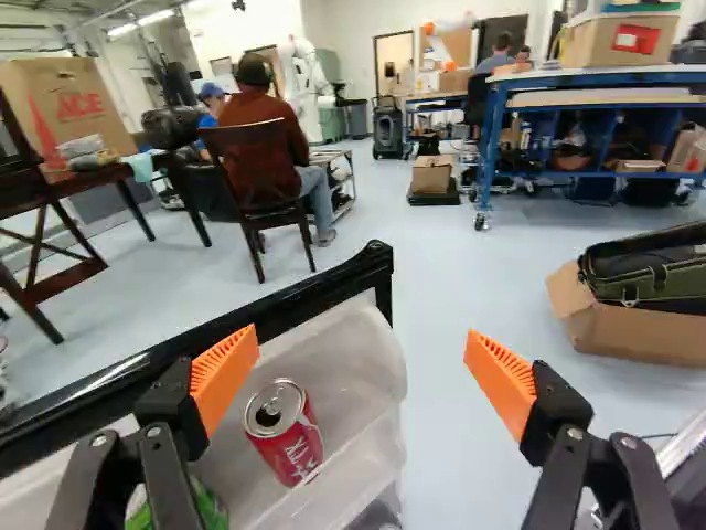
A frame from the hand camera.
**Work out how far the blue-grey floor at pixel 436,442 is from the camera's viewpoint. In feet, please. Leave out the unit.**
2.9

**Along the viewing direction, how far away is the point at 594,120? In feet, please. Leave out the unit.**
6.0

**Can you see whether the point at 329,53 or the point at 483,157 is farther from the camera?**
point at 329,53

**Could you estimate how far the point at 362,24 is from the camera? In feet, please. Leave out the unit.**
18.2

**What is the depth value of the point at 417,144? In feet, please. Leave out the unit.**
14.7

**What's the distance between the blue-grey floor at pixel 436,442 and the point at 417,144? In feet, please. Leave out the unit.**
15.2

